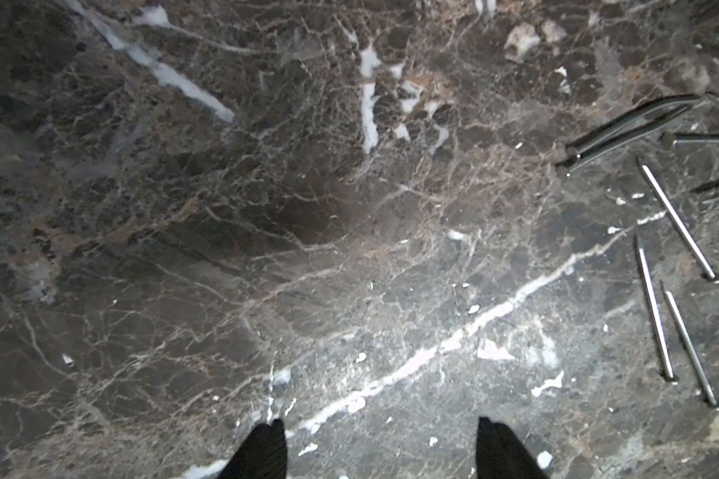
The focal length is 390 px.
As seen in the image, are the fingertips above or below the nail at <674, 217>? Below
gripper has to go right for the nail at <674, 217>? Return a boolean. True
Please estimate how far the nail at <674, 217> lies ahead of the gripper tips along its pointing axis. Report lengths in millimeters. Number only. 109
